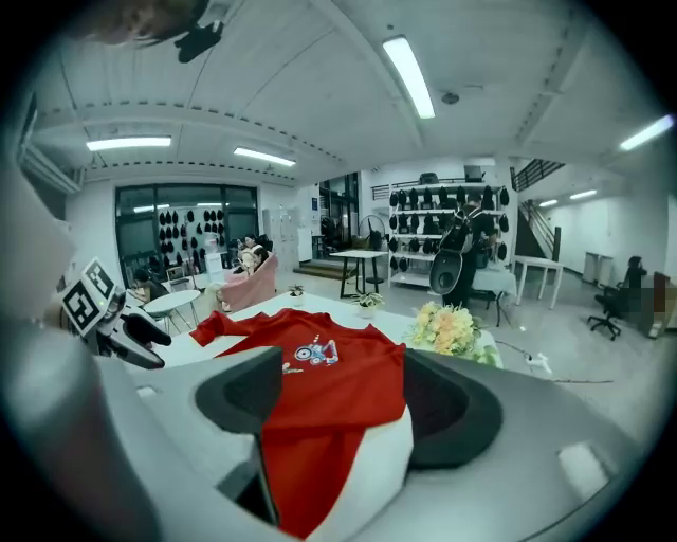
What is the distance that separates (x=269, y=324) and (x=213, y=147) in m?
3.63

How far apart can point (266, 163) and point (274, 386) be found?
4.41 meters

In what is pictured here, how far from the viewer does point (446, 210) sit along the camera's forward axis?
7.212 feet

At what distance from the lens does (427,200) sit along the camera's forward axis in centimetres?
237.6

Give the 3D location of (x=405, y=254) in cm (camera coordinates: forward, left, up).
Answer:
(279.6, -125.1, 31.3)

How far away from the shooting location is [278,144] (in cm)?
221.7

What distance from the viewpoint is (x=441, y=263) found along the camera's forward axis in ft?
4.80

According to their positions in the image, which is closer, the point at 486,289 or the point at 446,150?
the point at 486,289

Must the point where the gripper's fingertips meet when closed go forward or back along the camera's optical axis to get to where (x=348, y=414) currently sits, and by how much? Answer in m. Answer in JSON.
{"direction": "forward", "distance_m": 0.072}

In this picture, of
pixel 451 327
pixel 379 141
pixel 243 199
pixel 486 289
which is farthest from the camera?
pixel 243 199

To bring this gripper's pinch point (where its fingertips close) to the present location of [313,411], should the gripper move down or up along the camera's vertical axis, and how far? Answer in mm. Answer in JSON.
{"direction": "down", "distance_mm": 149}

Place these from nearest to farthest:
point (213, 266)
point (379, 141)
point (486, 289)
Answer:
1. point (486, 289)
2. point (379, 141)
3. point (213, 266)

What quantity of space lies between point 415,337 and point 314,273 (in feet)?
12.70

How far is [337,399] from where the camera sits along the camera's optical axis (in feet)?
0.67

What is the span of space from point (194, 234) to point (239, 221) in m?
1.22

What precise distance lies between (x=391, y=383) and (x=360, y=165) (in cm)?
418.7

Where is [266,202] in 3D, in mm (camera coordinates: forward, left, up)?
(4079, 2015, 1941)

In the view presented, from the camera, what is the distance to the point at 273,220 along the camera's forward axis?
3.97m

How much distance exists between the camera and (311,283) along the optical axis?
355.9 centimetres

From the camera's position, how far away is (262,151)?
2.17m

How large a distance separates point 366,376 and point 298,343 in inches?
7.67

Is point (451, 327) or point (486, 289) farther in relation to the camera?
point (486, 289)

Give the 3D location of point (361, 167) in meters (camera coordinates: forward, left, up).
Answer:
(3.404, -0.564, 2.481)

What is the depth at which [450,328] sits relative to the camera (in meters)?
0.31

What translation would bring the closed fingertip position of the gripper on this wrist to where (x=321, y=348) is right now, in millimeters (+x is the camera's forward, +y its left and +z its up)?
(246, 32, -128)

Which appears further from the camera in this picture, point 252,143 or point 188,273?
point 188,273

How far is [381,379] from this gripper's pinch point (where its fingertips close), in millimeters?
204
